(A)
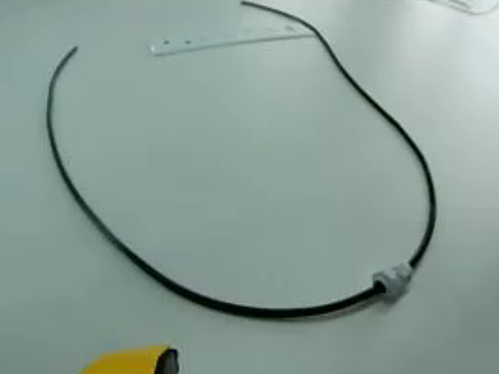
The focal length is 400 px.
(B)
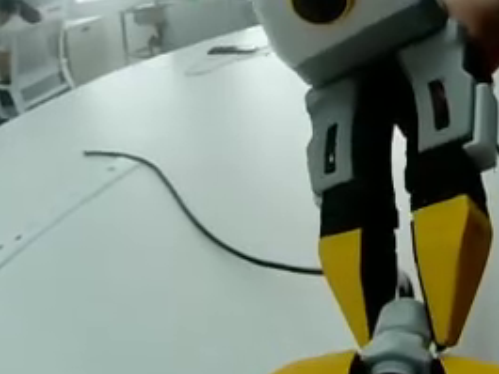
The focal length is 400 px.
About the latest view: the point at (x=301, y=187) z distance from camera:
53.3 centimeters
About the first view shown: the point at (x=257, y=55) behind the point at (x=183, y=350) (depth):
36.9 centimeters
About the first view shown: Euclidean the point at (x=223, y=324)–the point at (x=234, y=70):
39.9 centimeters
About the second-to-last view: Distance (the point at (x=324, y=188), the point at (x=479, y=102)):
38.2 centimeters
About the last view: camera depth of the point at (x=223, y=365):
31.2 centimeters
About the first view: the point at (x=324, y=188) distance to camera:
38.2 centimeters
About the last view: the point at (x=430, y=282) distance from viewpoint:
11.7 centimeters
